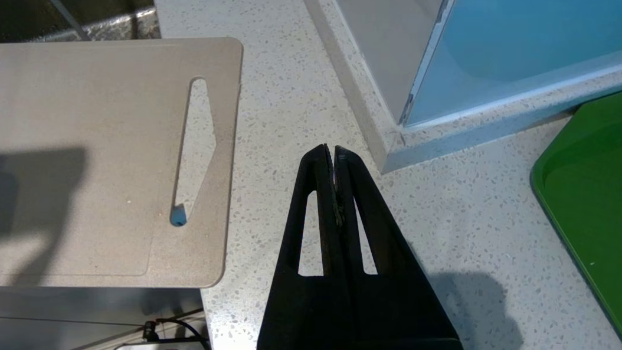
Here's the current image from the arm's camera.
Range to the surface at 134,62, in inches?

Looks like 14.3 in.

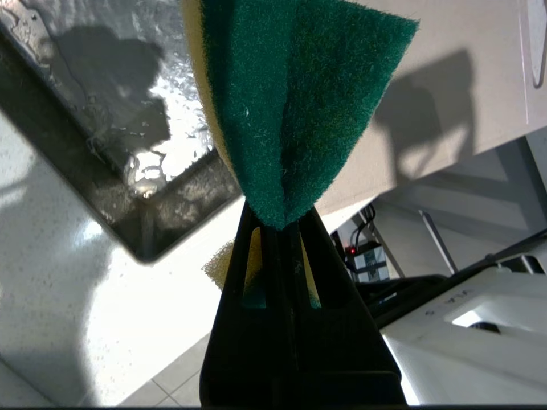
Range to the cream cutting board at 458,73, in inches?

Looks like 17.1 in.

